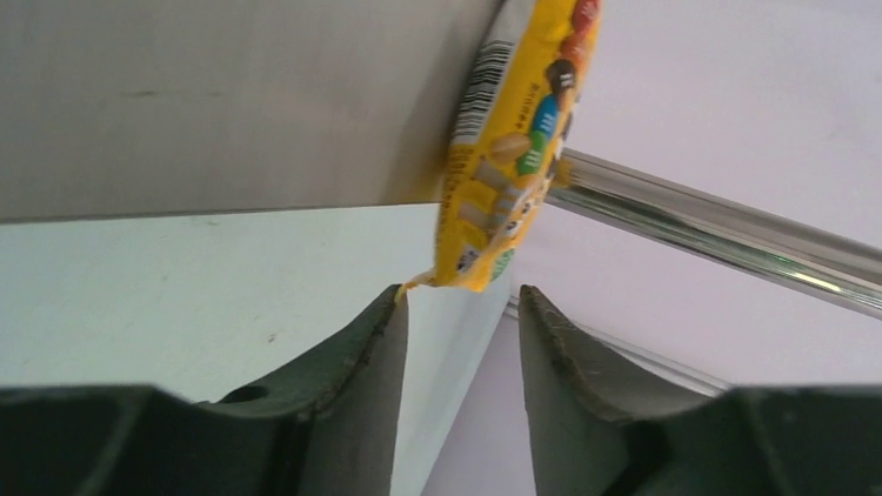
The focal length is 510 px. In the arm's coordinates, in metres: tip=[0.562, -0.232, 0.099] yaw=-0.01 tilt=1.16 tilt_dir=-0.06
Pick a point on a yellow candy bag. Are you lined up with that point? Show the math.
Yellow candy bag: at (528, 73)
Going straight down, the gripper lands at: (441, 289)
Error right in the image ~ 0.048 m
Error up in the image ~ 0.045 m
Image right, in the arm's axes = (cos(yaw), sin(yaw)) = (cos(-0.01), sin(-0.01)) = (1.000, -0.010)
Image up, in the arm's axes = (-sin(yaw), cos(yaw)) = (0.010, 1.000)
Move = error right * image right + error up * image up = 0.048 * (1.000, -0.010) + 0.045 * (0.010, 1.000) = (0.048, 0.045) m
New position = tip + move = (0.562, -0.232) + (0.048, 0.045) = (0.610, -0.187) m
Distance to move = sqrt(0.048**2 + 0.045**2) = 0.066 m
Lined up (within 0.02 m)? 0.066 >= 0.02, so no
